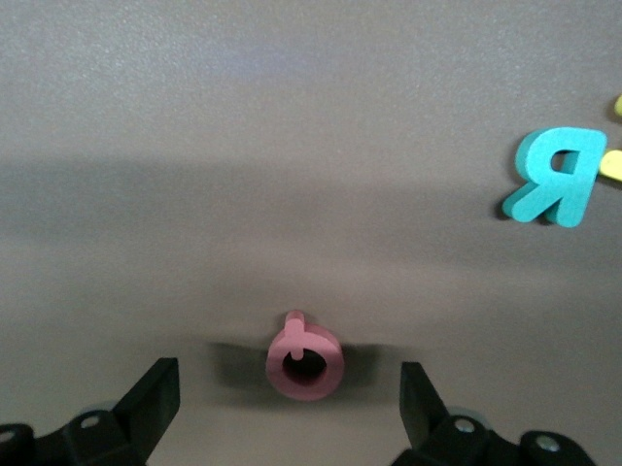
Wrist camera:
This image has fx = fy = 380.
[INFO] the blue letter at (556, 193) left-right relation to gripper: Right.
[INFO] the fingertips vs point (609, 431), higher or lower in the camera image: Higher.
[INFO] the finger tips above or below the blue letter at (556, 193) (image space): Below.
